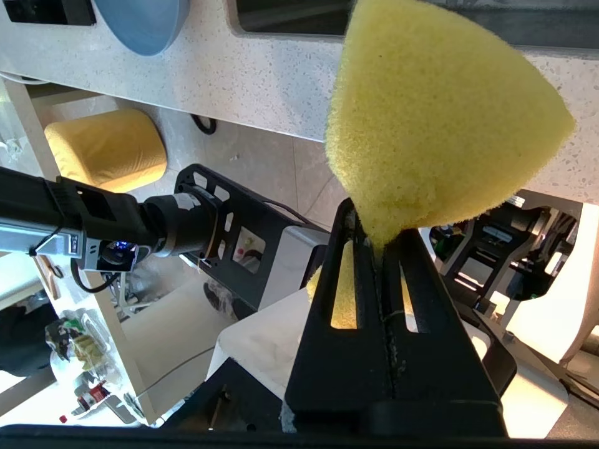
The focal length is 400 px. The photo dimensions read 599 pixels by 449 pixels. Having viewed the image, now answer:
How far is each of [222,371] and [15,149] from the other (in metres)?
1.18

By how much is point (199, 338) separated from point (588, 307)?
1.43 meters

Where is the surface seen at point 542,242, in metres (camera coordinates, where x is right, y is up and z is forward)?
(0.618, -0.045, 0.975)

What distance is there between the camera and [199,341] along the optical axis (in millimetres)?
1728

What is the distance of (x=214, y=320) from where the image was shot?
6.207ft

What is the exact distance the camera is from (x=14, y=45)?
0.85 meters

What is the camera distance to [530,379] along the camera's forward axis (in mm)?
377

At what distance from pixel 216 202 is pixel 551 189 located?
0.44 meters

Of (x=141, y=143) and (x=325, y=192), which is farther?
(x=141, y=143)

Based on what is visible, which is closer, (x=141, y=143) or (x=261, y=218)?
(x=261, y=218)

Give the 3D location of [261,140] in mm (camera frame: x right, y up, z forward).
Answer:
(-167, 371, 1805)

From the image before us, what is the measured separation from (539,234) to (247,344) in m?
0.91

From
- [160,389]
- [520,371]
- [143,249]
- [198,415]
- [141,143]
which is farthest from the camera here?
[141,143]

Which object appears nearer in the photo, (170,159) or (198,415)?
(198,415)

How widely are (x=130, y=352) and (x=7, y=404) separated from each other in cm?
261.1

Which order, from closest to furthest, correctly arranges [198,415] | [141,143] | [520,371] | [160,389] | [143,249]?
[198,415]
[520,371]
[143,249]
[160,389]
[141,143]

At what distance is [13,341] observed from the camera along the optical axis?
2875 millimetres

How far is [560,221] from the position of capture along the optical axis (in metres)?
0.96

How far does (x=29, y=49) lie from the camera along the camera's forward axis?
2.664 ft

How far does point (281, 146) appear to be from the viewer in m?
1.74

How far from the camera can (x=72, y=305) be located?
5.213 ft

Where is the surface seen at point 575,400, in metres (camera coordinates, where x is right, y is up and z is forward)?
(0.262, -0.167, 0.359)

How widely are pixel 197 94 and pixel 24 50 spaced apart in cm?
53.0
